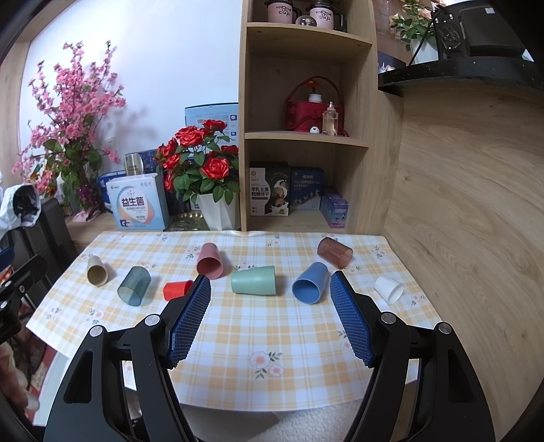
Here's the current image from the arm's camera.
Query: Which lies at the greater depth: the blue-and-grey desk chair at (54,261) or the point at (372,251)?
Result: Not in frame.
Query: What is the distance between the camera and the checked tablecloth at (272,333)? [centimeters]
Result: 39.7 cm.
